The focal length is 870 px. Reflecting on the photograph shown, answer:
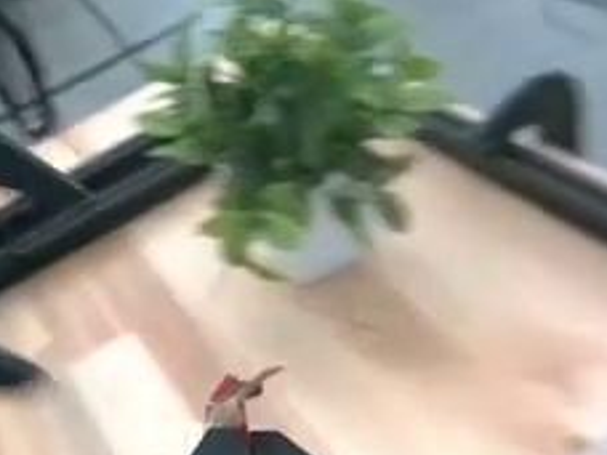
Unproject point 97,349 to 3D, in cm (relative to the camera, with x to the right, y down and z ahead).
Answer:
(-12.3, 7.2, 49.7)

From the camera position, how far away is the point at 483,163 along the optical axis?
1.752ft

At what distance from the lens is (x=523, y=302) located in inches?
17.90

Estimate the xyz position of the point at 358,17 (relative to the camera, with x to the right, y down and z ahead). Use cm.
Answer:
(2.4, -10.1, 44.0)

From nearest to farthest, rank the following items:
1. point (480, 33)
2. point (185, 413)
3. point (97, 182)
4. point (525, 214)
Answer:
point (185, 413)
point (525, 214)
point (97, 182)
point (480, 33)

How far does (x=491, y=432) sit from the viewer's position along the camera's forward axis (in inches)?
15.52

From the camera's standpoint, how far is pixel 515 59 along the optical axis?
2.355 metres

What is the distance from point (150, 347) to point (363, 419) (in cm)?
13.9

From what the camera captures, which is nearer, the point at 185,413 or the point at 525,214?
the point at 185,413

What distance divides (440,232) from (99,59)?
250.4 centimetres

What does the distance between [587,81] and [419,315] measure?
1.876 metres

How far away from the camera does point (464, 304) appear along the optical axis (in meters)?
0.462

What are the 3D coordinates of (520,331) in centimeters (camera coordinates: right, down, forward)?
(10.3, 5.2, 43.9)

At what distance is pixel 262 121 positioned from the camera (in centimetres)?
43.8

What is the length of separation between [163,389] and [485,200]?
0.216 metres

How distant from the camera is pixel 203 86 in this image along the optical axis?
1.475 ft

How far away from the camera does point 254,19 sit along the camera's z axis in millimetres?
455

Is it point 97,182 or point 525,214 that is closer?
point 525,214

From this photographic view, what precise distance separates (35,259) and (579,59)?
6.387 feet

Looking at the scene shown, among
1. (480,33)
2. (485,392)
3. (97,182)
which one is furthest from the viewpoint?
(480,33)

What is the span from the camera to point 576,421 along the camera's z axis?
0.390 meters

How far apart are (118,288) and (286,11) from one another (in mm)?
205
